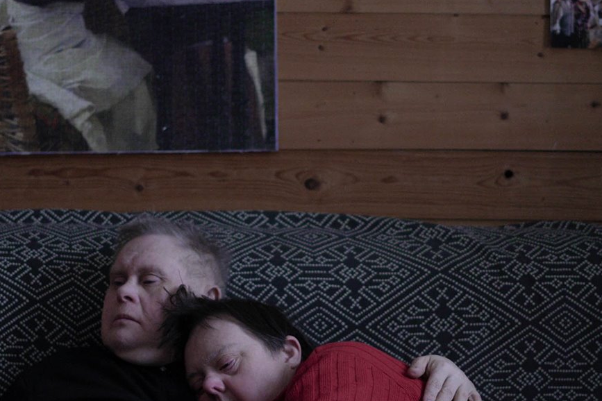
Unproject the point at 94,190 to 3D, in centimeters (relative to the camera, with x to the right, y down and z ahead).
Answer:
(-42, -2, 203)

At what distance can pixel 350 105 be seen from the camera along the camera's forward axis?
2020 mm

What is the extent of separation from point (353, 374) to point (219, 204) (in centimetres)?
77

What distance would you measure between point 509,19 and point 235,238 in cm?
74

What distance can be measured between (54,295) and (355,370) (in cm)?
56

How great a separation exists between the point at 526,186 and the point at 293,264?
0.60 m

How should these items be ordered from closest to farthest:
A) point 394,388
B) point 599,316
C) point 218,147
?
point 394,388
point 599,316
point 218,147

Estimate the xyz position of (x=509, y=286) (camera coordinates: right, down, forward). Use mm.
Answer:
(350, 144, 1660)

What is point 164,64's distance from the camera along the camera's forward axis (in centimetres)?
200

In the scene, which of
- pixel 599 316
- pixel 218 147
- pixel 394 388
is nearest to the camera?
pixel 394 388

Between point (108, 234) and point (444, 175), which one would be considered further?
point (444, 175)

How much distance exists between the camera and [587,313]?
5.37 feet

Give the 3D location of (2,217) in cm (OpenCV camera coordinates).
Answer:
(-55, 3, 184)

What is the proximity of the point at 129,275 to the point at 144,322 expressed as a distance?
0.28 feet

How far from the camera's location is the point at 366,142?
2.02m

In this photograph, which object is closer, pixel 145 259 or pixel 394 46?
pixel 145 259

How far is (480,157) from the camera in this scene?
2024mm

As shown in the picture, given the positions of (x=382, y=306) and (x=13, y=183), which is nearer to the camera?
(x=382, y=306)

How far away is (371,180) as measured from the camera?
6.64 ft

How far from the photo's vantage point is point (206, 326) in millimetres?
1401

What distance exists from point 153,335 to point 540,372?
0.63 meters

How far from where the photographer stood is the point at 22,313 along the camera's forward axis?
163 centimetres

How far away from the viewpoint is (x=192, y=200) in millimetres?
2032
